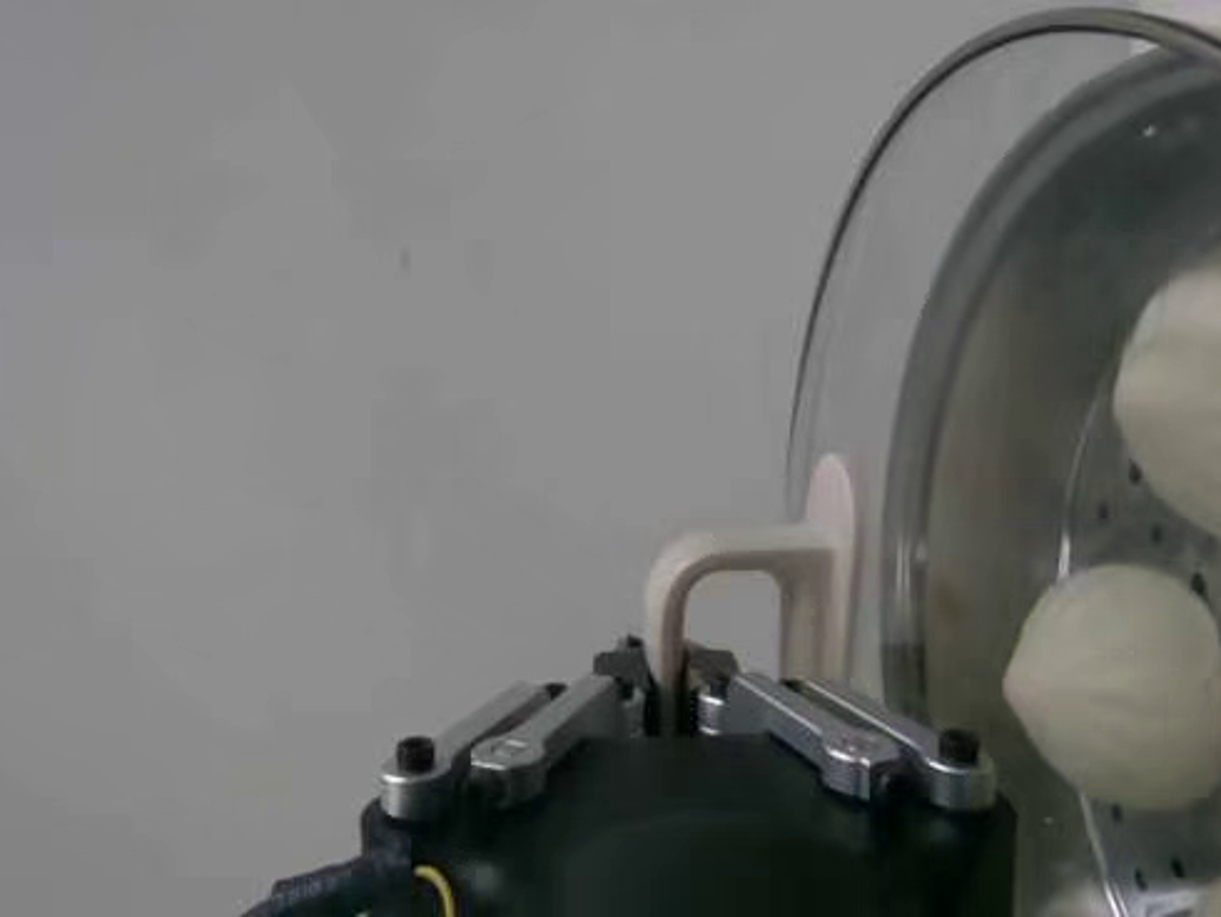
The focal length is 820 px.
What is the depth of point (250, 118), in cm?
48.1
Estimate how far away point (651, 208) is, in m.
0.484
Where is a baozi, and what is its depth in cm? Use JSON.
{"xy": [1117, 686], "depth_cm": 24.4}
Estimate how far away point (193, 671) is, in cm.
50.7
